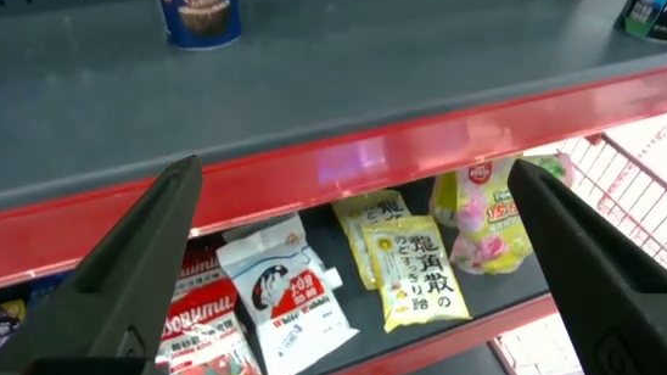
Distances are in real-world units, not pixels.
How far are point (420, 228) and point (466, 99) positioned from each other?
1.452 ft

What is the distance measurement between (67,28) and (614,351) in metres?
0.47

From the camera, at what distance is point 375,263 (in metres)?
0.64

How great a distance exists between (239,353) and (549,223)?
51.7 centimetres

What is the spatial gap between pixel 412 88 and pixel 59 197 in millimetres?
228

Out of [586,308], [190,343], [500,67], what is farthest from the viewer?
[190,343]

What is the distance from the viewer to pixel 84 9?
0.41 m

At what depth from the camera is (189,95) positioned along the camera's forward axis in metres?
0.28

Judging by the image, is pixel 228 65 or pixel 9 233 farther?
pixel 228 65

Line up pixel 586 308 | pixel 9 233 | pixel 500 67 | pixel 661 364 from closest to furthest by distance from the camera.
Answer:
1. pixel 661 364
2. pixel 586 308
3. pixel 9 233
4. pixel 500 67

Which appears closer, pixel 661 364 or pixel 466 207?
pixel 661 364

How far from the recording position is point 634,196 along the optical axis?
0.56 meters

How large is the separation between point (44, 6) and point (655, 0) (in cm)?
57.2

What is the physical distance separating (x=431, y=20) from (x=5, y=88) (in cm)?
35.8

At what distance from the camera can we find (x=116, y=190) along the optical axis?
21.6 centimetres

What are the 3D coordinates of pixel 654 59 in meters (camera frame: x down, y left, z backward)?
(-0.100, -0.250, -0.311)

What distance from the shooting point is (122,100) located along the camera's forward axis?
28.0cm

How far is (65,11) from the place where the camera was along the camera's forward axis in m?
0.41

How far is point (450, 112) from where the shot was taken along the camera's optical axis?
0.869 ft

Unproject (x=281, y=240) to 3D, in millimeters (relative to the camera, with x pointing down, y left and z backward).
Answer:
(86, 83, -637)

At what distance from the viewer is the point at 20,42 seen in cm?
35.6

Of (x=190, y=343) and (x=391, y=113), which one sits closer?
(x=391, y=113)

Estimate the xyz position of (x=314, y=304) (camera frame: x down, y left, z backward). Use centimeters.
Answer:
(17.2, 2.8, -57.8)
